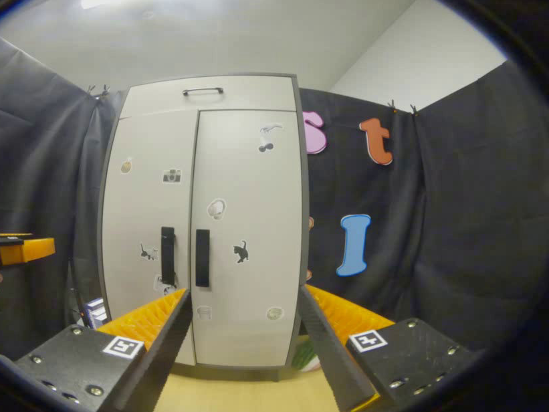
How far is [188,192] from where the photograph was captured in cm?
45.8

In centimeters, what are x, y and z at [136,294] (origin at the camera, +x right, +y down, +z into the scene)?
(-33.8, 26.2, 41.6)

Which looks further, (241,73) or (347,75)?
(347,75)

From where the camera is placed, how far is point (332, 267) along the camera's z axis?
35.34 inches

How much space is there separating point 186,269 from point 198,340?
23.0 cm

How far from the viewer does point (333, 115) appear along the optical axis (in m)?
0.94

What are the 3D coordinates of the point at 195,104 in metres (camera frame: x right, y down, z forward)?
(-0.202, -0.311, 0.488)

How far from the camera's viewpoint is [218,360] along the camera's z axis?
42.8cm

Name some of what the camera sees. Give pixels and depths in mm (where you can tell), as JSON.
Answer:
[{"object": "cabinet", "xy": [205, 223], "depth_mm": 454}, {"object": "wooden table", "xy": [246, 404]}]

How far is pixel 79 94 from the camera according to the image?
0.54m

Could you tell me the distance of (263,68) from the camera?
1880 millimetres

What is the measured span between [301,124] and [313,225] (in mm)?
497

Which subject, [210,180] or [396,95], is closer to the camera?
[210,180]

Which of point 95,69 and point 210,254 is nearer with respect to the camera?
point 210,254

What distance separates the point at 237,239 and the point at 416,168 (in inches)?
41.68

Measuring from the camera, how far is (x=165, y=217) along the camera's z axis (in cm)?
44.8

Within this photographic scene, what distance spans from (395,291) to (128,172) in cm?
129.6

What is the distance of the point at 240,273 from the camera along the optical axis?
0.46 metres
